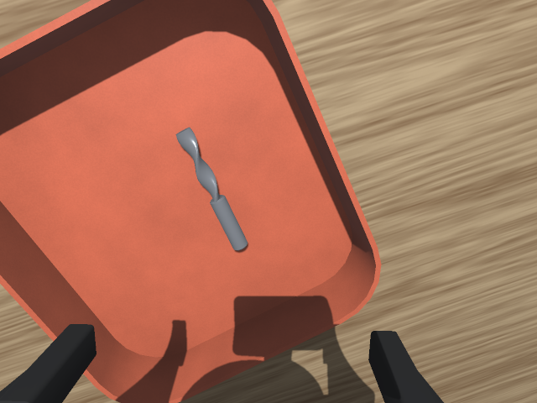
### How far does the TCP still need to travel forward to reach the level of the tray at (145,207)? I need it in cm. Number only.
11.3

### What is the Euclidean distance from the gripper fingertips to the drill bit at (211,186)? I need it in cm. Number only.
11.4

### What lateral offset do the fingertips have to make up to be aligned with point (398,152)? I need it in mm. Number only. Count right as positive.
86

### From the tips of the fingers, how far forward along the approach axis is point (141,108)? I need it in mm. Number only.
106

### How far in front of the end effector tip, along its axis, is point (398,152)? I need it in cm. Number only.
13.4

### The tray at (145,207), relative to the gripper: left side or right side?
left

